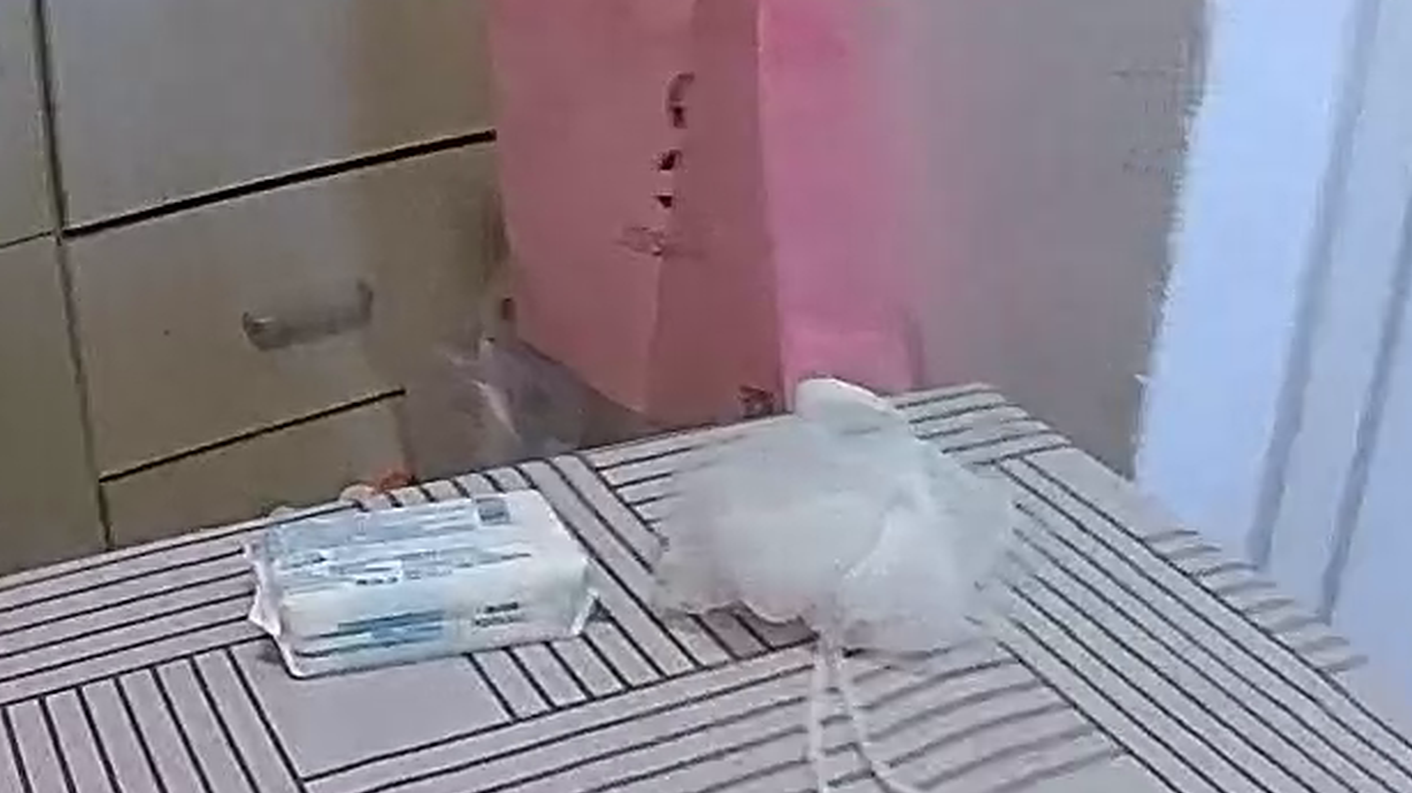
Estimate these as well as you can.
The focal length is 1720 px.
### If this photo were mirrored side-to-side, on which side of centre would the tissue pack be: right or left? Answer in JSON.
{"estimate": "right"}

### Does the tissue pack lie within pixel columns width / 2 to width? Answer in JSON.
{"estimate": "no"}

